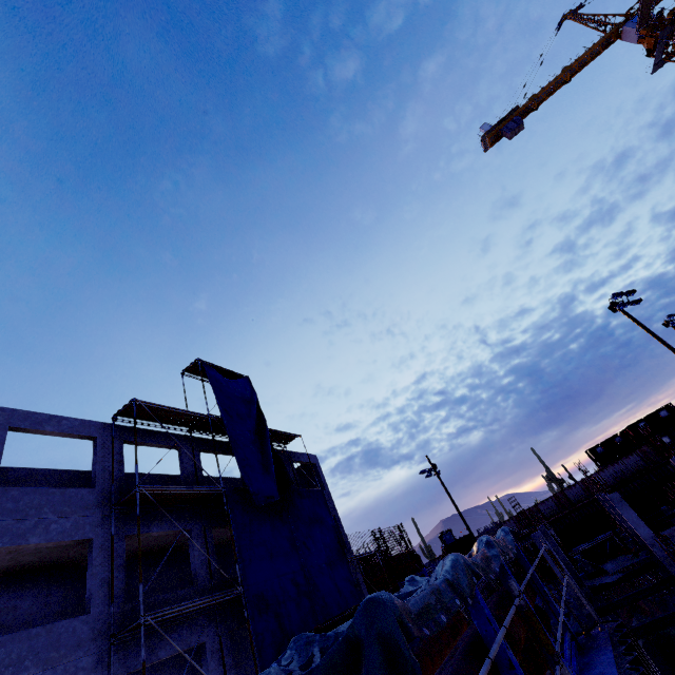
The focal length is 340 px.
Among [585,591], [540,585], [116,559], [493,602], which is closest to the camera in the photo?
[493,602]

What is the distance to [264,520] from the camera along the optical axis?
16141mm

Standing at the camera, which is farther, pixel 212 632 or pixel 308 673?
pixel 212 632

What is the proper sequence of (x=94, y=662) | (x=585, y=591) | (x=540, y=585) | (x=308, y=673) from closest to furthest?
(x=308, y=673) → (x=540, y=585) → (x=94, y=662) → (x=585, y=591)

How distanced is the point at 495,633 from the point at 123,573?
1376 cm

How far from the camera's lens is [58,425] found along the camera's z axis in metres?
13.2

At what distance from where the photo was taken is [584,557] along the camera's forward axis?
34000mm

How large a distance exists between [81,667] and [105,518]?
163 inches

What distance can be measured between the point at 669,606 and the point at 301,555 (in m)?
32.8

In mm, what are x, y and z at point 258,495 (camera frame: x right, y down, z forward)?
(-3772, 7570, 16203)

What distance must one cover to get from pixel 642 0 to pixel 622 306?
102ft

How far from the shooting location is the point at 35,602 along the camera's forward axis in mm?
12609

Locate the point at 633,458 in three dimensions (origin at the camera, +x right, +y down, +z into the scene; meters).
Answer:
(38.08, 15.54, 43.44)

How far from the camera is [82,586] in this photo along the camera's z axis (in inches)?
550

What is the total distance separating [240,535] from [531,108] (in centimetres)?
6877

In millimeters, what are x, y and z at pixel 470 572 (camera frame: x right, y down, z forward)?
(1340, 2356, 3389)

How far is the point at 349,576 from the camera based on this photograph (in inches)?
731

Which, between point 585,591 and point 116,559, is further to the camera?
point 585,591

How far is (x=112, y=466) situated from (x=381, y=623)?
15511mm

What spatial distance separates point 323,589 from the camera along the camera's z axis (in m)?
16.4

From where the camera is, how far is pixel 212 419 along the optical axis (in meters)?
18.3

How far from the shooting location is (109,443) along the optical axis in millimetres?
14391

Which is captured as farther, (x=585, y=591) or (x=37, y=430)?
(x=585, y=591)
